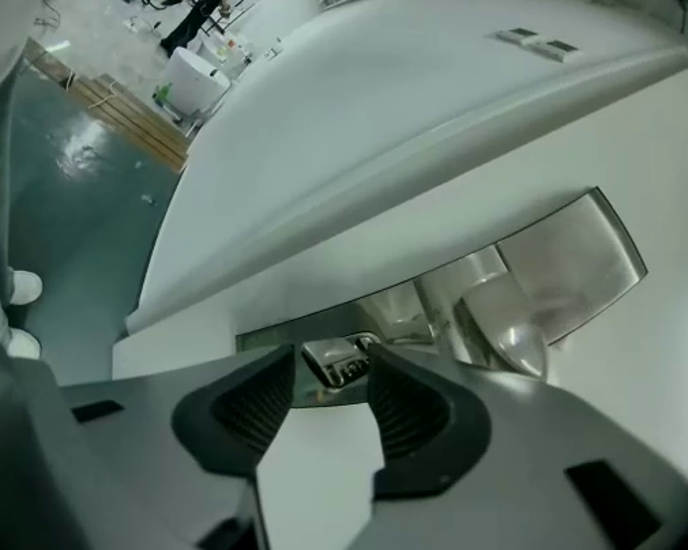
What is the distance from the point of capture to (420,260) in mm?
139

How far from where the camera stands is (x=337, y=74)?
1.523 feet

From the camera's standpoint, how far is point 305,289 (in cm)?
17.3

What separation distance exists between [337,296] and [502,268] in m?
0.113

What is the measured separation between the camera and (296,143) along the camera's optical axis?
40.5cm

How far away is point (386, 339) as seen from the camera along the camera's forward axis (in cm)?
13.0

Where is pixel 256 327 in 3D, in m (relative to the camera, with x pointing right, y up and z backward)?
(-0.082, -0.052, -0.188)

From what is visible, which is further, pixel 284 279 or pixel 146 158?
pixel 146 158

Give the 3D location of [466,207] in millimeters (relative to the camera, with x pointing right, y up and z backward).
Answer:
(89, 46, -133)

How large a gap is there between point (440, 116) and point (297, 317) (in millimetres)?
344

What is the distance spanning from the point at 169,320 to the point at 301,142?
1.469ft

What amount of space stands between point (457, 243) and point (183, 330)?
0.349 metres

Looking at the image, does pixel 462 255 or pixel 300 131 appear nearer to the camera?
pixel 462 255

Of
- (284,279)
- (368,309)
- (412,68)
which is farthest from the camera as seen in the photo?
(412,68)

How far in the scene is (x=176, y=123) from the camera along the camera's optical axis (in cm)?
130.8

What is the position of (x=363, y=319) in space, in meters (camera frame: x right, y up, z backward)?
(0.013, -0.030, -0.141)

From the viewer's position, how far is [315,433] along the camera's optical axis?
142mm

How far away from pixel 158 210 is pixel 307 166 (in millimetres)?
1065

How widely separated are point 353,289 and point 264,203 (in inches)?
12.57

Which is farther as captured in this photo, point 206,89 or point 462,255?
point 206,89

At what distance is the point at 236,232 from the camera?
1.314 ft

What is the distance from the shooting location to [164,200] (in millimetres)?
875

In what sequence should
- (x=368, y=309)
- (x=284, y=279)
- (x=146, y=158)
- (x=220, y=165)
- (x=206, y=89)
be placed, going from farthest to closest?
(x=206, y=89)
(x=146, y=158)
(x=220, y=165)
(x=284, y=279)
(x=368, y=309)
